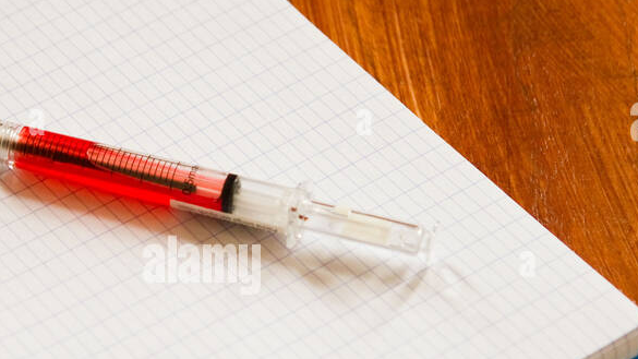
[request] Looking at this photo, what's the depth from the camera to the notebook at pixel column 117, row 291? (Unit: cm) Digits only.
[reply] 55.5
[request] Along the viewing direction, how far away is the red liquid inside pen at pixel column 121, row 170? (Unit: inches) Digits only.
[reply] 22.6
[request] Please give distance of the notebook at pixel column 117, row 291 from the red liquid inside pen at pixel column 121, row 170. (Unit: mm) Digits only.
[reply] 35
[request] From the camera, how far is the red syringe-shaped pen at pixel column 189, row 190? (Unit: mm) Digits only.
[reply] 569
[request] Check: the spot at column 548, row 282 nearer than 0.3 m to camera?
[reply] Nope
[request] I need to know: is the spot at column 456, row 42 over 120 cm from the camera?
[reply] Nope
